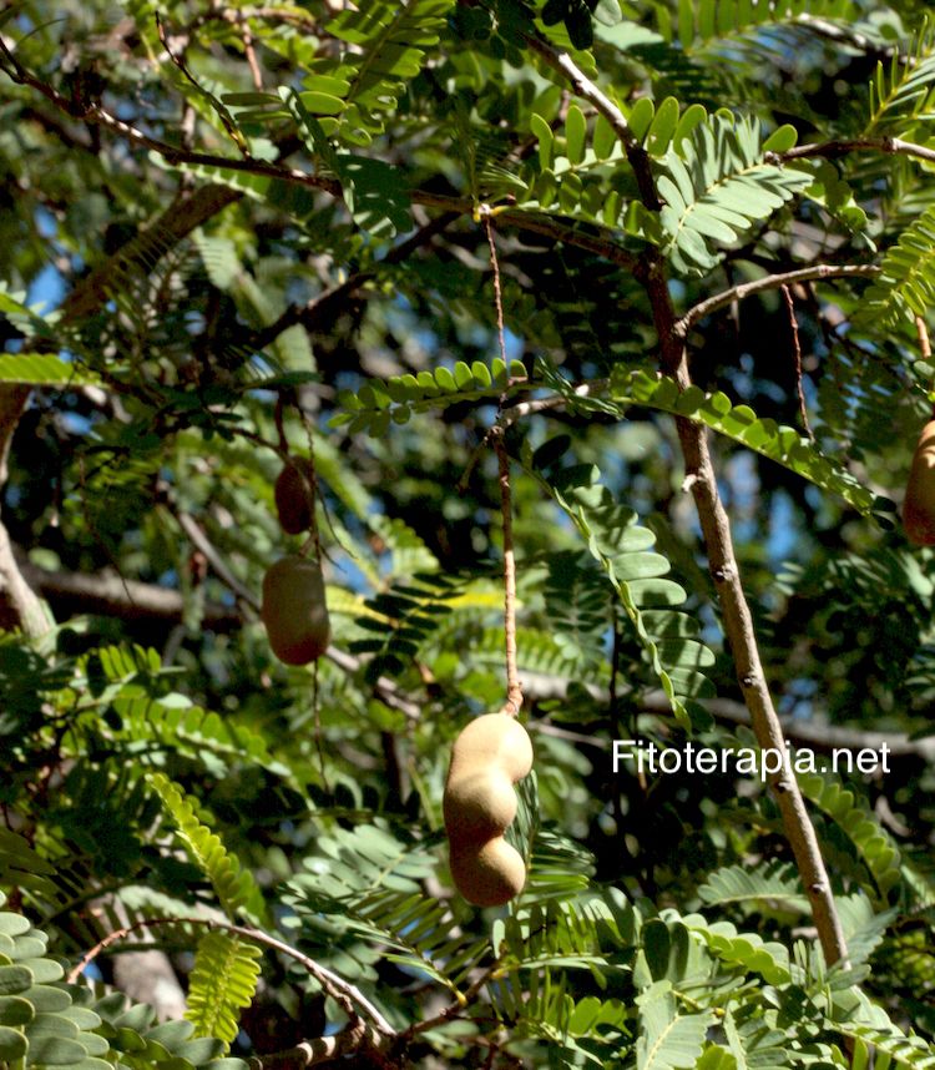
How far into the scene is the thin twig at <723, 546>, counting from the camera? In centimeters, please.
The depth is 74.0cm.
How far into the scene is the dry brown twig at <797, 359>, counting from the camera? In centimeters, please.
The depth is 79.9cm.
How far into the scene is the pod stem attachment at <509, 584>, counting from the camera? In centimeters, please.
The depth is 68.1cm.
